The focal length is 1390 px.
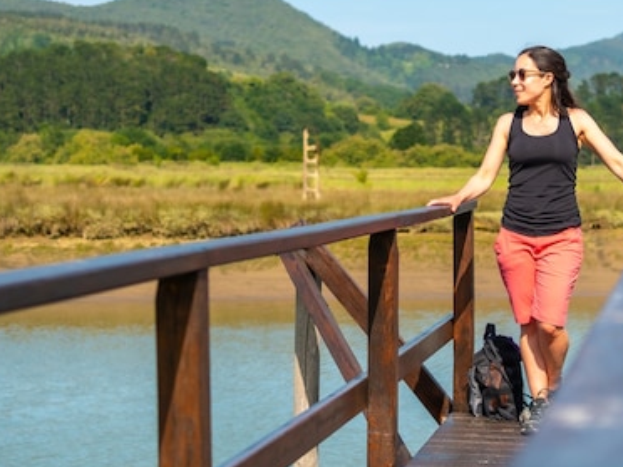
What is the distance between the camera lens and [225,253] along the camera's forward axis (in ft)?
9.25

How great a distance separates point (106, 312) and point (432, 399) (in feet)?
46.7

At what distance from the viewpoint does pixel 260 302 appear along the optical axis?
67.4ft

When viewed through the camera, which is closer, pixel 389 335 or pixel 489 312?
pixel 389 335

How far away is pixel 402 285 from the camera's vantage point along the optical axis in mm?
21923

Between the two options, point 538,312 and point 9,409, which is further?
point 9,409

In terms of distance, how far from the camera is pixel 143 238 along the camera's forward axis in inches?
950

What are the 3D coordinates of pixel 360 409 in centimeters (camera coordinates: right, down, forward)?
(16, 56, 445)

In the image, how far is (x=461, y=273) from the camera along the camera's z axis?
6.54m

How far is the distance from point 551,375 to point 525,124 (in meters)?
1.12

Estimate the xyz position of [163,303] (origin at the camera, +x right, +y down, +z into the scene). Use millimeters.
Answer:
(-270, 128, 2549)

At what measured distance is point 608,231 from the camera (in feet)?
84.4

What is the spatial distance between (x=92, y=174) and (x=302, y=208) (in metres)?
17.6

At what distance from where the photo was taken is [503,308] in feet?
64.6

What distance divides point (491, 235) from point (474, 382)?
745 inches

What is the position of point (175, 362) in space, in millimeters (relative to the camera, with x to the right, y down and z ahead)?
(-248, 234, 2536)

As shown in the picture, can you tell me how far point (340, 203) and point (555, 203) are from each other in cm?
2280

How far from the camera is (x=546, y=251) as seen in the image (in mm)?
5711

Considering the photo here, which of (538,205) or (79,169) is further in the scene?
(79,169)

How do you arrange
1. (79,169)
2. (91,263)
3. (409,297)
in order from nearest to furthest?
(91,263), (409,297), (79,169)

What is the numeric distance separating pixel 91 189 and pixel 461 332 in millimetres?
24544

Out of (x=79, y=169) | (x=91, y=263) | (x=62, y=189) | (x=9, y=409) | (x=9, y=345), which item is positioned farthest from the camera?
(x=79, y=169)

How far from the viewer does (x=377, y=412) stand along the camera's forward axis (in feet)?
15.1
